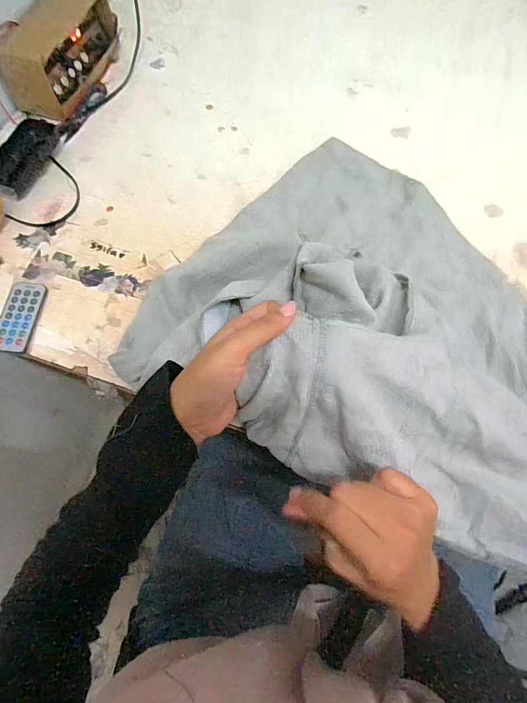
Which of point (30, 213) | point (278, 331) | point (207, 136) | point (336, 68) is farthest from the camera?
point (336, 68)

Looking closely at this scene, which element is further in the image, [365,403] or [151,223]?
[151,223]

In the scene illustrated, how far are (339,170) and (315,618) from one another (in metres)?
0.50

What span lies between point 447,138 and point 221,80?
1.079ft

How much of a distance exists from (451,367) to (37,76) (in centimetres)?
58.5

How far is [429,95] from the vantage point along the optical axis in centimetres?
54.3

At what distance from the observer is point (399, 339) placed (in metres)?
0.31

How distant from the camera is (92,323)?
40.0cm

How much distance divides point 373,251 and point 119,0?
0.56 metres

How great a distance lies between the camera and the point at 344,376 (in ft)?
0.95

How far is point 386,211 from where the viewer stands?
448mm

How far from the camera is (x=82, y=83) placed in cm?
52.9

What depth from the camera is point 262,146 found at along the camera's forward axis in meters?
0.51

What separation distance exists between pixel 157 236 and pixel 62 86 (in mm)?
265

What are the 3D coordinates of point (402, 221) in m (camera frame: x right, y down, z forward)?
(0.161, -0.149, 0.443)

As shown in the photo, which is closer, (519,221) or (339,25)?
(519,221)

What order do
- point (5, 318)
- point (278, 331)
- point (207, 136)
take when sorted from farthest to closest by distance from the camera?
point (207, 136) → point (5, 318) → point (278, 331)

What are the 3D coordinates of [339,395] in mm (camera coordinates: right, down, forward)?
(60, 35, 293)

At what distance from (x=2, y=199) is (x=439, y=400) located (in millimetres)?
514

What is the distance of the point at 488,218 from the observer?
46.4 cm

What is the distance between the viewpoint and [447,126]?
1.737 ft

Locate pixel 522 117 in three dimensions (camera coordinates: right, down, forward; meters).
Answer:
(0.357, -0.320, 0.539)

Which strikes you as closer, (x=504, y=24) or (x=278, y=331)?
(x=278, y=331)
